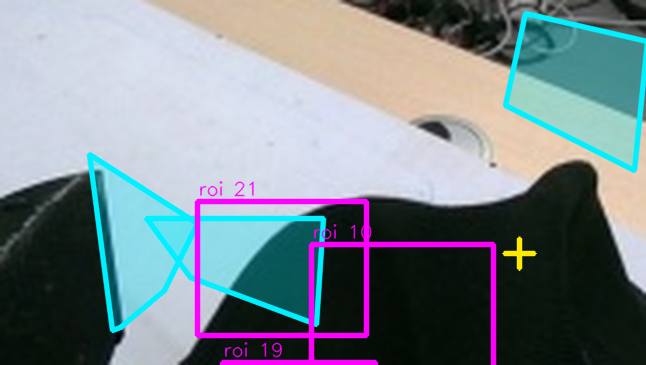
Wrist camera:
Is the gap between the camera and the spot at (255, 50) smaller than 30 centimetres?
No

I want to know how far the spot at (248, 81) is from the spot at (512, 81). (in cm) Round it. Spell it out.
Sixteen centimetres

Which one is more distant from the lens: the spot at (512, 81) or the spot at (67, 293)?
The spot at (512, 81)

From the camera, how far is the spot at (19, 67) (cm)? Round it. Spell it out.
Forty-eight centimetres

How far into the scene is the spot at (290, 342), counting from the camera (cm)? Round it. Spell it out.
Fourteen centimetres

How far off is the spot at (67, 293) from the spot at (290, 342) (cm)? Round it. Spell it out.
Seven centimetres

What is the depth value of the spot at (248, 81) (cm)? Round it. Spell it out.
Forty-four centimetres

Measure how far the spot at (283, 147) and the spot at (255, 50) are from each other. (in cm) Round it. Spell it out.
Twelve centimetres

